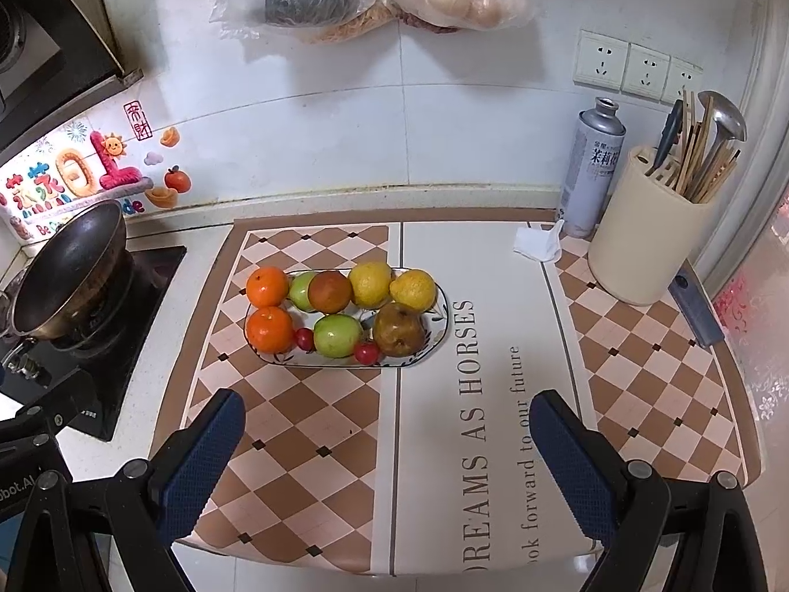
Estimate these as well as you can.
**Question:** Tell me the width of the brown pear at <399, 333> in the real world.
A: 8.8 centimeters
B: 5.9 centimeters
**Answer:** B: 5.9 centimeters

**Question:** nearer the camera? the brown pear at <399, 333> or the oval plate
A: the brown pear
B: the oval plate
**Answer:** A: the brown pear

**Question:** Tell me the distance between the small red fruit at <366, 354> and the oval plate at <434, 320>.
A: 2.6 centimeters
B: 5.3 centimeters
C: 21.8 centimeters
D: 10.7 centimeters
**Answer:** D: 10.7 centimeters

